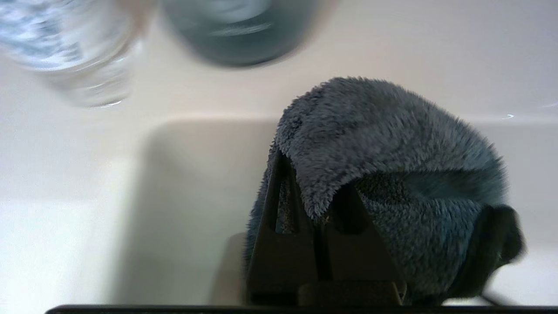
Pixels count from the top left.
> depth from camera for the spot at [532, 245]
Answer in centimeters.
18.7 centimeters.
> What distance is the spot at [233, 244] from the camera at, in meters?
0.170 meters.
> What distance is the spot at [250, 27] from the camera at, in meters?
0.163 meters.
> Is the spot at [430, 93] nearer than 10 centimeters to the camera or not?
No.
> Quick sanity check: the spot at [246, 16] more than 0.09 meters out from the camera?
Yes.
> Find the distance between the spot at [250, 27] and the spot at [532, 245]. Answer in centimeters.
23.1 centimeters.
